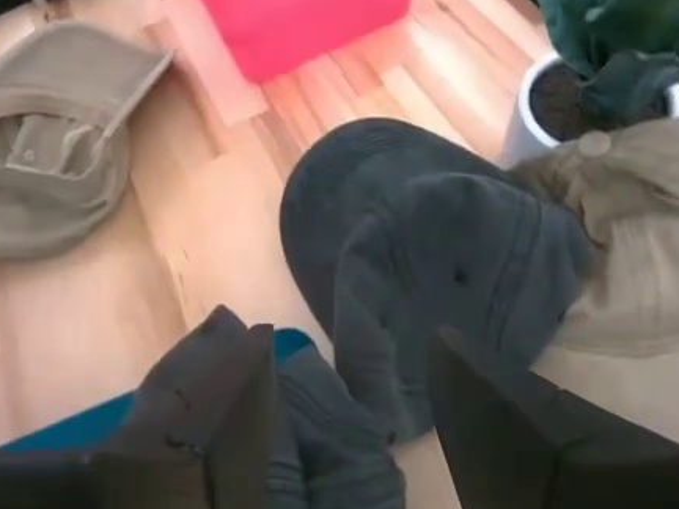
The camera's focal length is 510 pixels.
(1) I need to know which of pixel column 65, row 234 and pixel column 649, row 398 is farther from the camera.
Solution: Pixel column 65, row 234
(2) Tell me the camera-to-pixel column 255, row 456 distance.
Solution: Approximately 82 millimeters
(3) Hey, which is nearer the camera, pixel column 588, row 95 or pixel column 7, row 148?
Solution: Pixel column 588, row 95
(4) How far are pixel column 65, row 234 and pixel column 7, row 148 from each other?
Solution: Approximately 131 millimeters
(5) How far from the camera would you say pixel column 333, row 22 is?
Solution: Approximately 444 millimeters
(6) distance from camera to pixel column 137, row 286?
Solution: Approximately 385 millimeters
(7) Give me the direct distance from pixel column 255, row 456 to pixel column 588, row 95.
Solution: Approximately 295 millimeters
